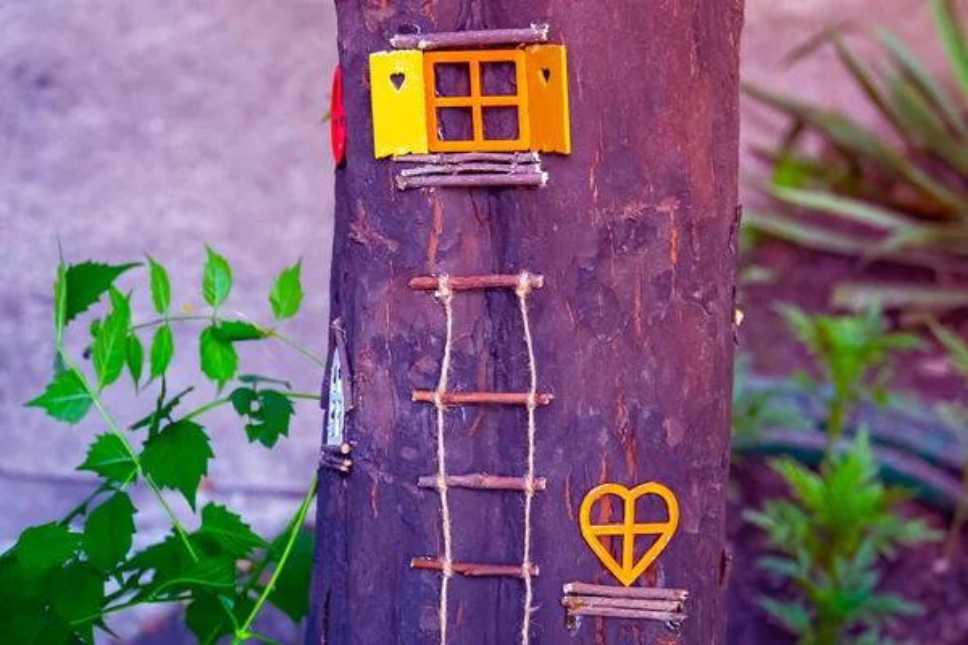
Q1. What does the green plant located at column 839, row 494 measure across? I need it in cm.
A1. 20.8 cm.

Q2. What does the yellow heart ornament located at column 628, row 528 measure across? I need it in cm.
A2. 5.9 cm.

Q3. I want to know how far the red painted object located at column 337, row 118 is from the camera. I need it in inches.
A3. 39.3 in.

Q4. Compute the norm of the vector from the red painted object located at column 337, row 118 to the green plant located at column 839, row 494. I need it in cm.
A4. 85.4 cm.

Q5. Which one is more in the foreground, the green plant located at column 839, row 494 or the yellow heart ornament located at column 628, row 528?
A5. The yellow heart ornament.

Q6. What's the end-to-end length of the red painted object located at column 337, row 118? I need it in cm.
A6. 6.1 cm.

